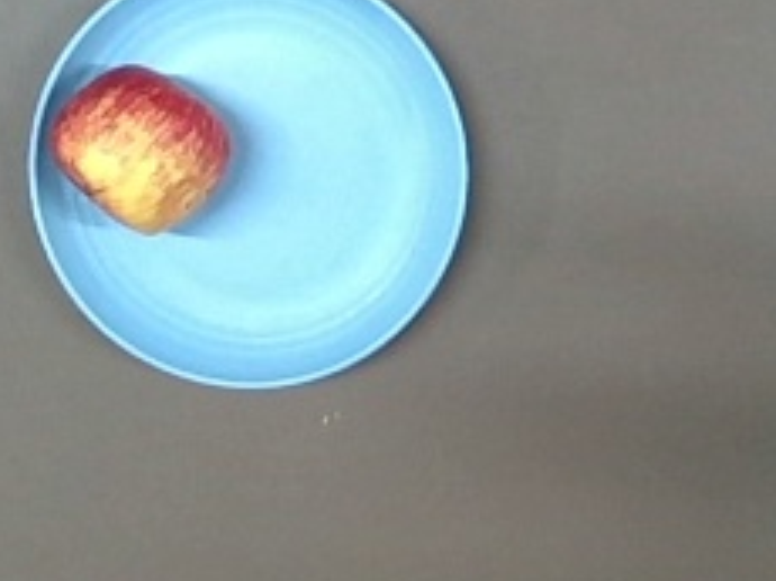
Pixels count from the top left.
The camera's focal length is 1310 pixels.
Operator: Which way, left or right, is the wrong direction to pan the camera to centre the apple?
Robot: right
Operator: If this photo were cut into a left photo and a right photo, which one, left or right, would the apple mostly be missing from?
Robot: right
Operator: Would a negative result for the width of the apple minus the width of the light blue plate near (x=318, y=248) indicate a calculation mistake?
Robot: no
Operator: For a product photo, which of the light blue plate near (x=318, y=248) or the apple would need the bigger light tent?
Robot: the light blue plate
